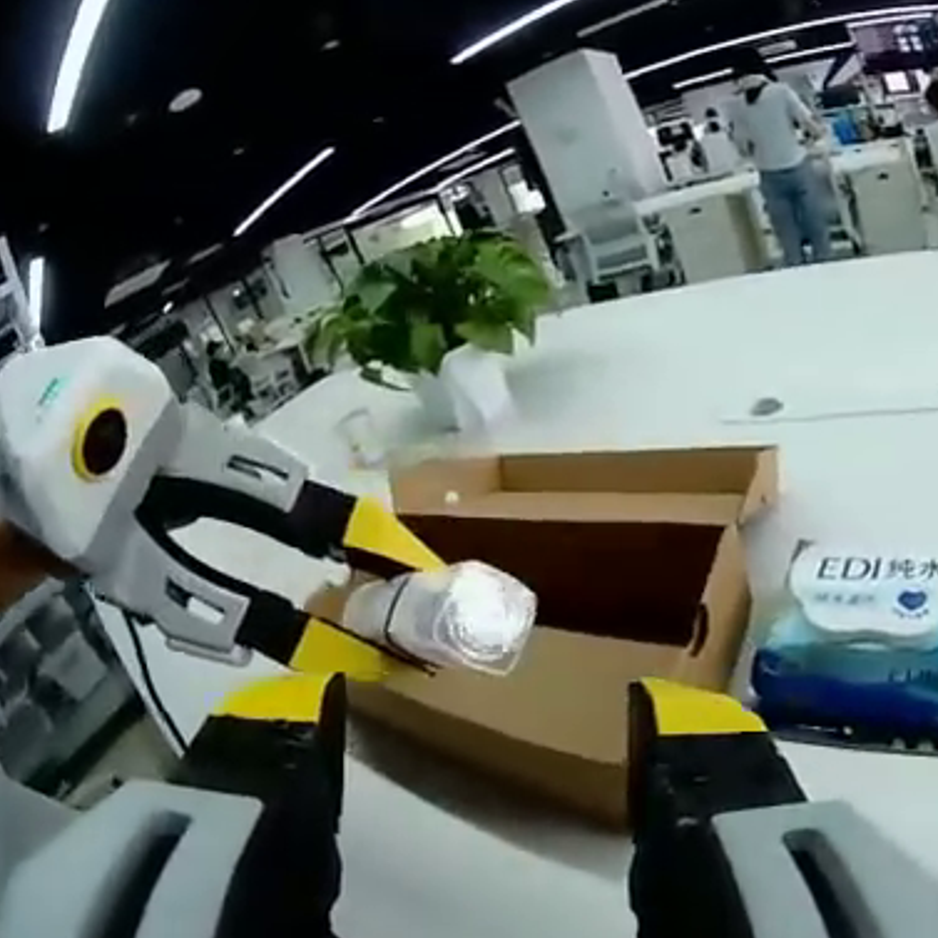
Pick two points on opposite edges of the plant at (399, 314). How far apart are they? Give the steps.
Real size ≈ 36.1 cm
Edges: (309, 339), (542, 276)
Size in pixels = √((542 - 309)² + (339 - 276)²) = 241 px
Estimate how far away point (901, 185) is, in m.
1.92
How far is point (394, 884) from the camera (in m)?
0.22
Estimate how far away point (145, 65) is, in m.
1.99
